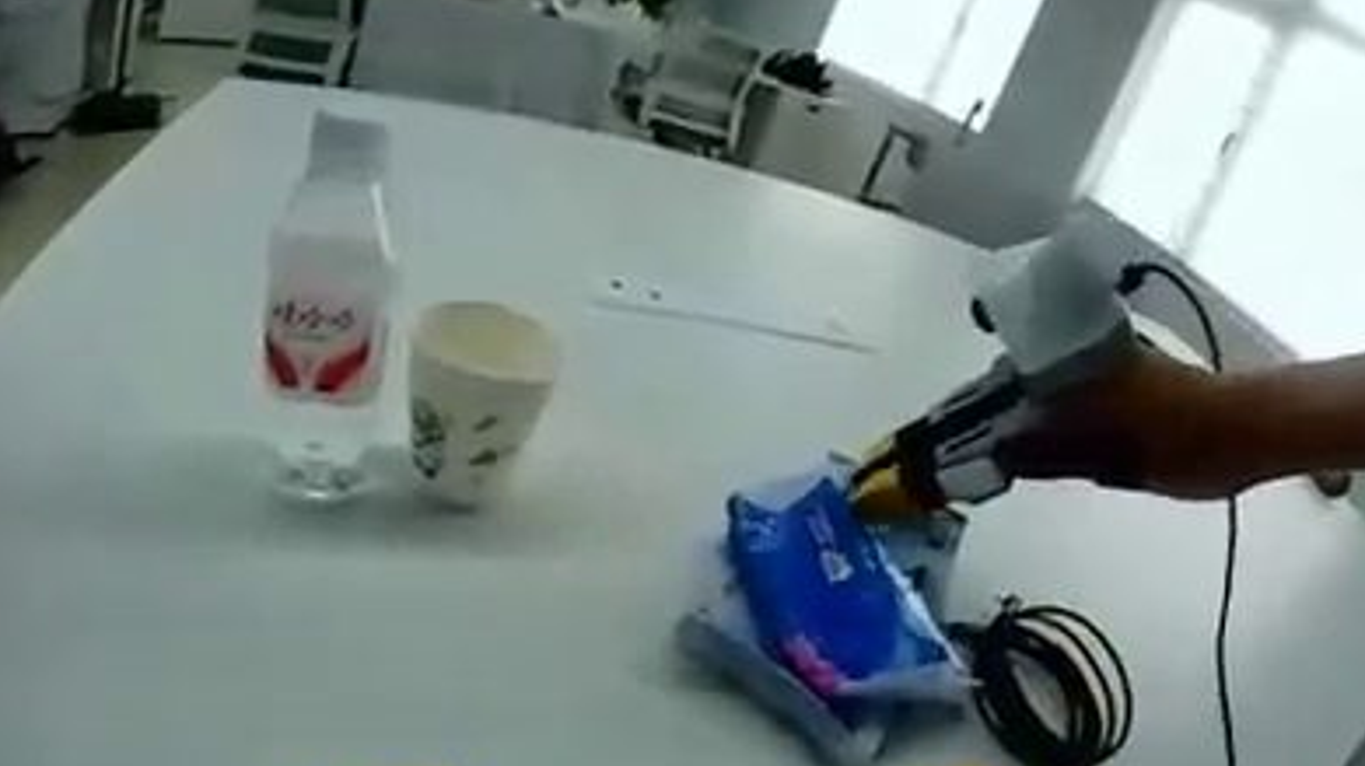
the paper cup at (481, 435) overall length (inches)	3.7
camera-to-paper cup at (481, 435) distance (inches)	12.5
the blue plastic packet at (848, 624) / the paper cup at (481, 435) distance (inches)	7.4
